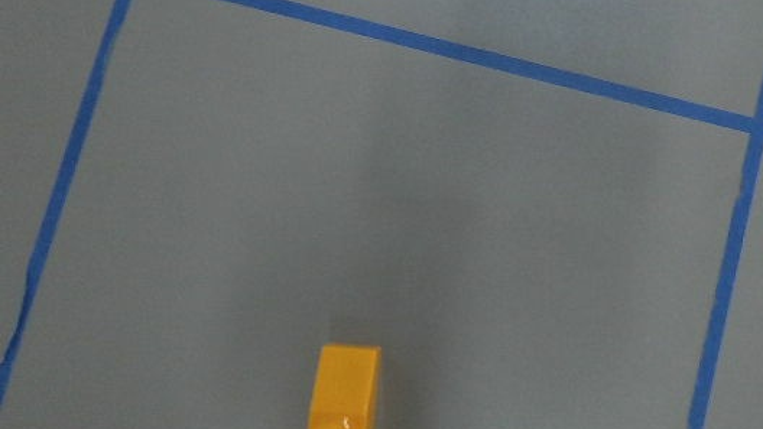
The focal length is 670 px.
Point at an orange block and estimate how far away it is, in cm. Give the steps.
Position in the image: (341, 415)
Edge pixels: (311, 408), (375, 414)
Apparent size = sqrt((375 - 311)^2 + (414 - 408)^2) = 64 px
Real size: about 3.5 cm
Distance = focal length * real size / apparent size = 670 * 3.5 / 64 = 36.6 cm
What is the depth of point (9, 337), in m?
0.40
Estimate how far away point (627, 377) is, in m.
0.40
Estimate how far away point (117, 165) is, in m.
0.41
